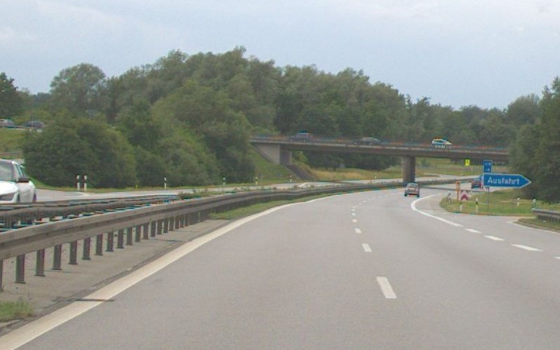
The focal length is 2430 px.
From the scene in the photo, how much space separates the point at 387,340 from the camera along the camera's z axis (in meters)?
22.2

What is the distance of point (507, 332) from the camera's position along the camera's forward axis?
23.5m

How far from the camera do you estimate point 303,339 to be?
2222 centimetres

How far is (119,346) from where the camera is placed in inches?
822

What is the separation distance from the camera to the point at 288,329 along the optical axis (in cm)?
2374

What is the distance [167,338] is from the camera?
22062 millimetres

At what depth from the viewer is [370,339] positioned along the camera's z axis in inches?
876
